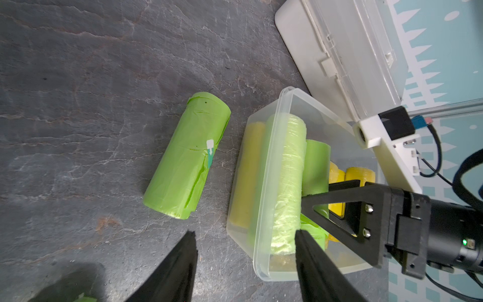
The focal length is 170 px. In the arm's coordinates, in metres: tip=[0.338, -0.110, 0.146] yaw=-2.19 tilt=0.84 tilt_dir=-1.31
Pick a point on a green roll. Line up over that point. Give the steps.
Green roll: at (175, 188)
Going straight down, the gripper lands at: (191, 212)
Gap right in the picture ≈ -0.017 m
Gap up in the picture ≈ 0.024 m
Picture right, in the arm's axes = (cos(yaw), sin(yaw)) = (cos(-2.19), sin(-2.19)) = (-0.580, -0.814)
Picture up, in the arm's axes = (-sin(yaw), cos(yaw)) = (0.814, -0.580)
Move = gap right * picture right + gap up * picture up = -0.017 * (-0.580, -0.814) + 0.024 * (0.814, -0.580) = (0.029, 0.000) m
Goal = tip + move = (0.338, -0.110) + (0.029, 0.000) = (0.367, -0.110) m
Distance to move = sqrt(0.029^2 + 0.000^2) = 0.029 m
Lined up before the move (within 0.02 m)? 0.029 >= 0.02, so no
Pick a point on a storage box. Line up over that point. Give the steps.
Storage box: at (339, 36)
Going straight down, the gripper lands at: (191, 212)
Gap right in the picture ≈ 0.209 m
Gap up in the picture ≈ 0.239 m
Picture right, in the arm's axes = (cos(yaw), sin(yaw)) = (cos(-2.19), sin(-2.19)) = (-0.580, -0.814)
Picture up, in the arm's axes = (-sin(yaw), cos(yaw)) = (0.814, -0.580)
Move = gap right * picture right + gap up * picture up = 0.209 * (-0.580, -0.814) + 0.239 * (0.814, -0.580) = (0.073, -0.309) m
Goal = tip + move = (0.338, -0.110) + (0.073, -0.309) = (0.411, -0.419) m
Distance to move = sqrt(0.073^2 + (-0.309)^2) = 0.318 m
Lined up before the move (within 0.02 m)? 0.318 >= 0.02, so no
